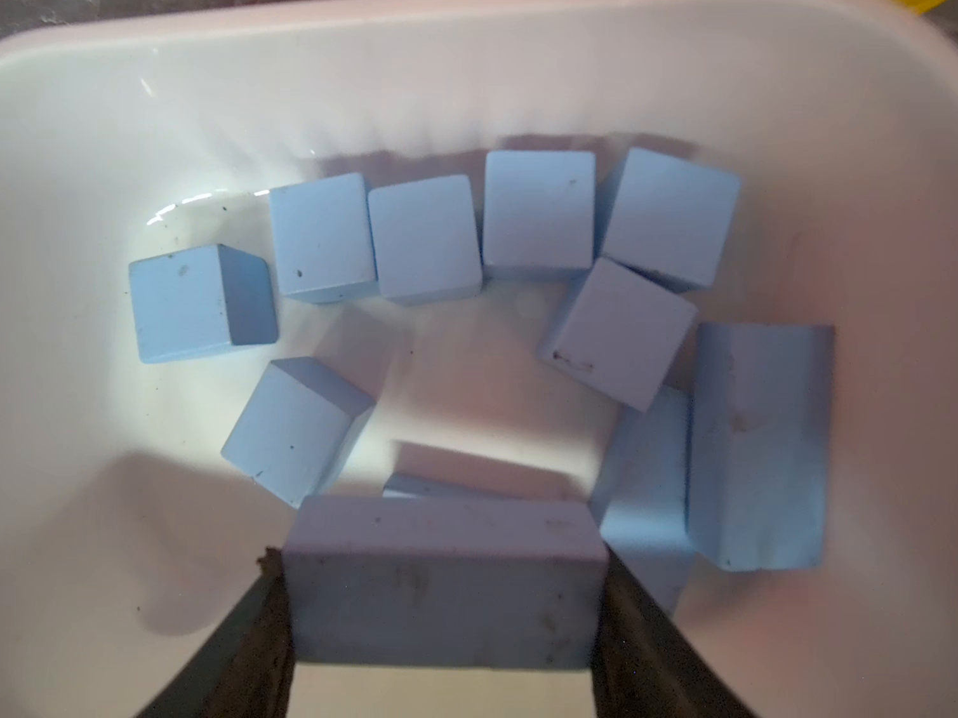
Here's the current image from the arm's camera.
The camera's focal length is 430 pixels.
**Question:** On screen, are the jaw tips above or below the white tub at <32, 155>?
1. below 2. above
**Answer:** 1. below

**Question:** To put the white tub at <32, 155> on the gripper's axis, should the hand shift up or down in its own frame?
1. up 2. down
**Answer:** 1. up

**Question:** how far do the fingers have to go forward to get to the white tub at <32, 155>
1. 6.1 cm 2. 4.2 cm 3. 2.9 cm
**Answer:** 1. 6.1 cm

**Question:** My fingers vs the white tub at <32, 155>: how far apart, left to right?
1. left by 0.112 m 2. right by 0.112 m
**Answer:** 1. left by 0.112 m

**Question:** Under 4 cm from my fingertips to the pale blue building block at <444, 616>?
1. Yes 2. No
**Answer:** 1. Yes

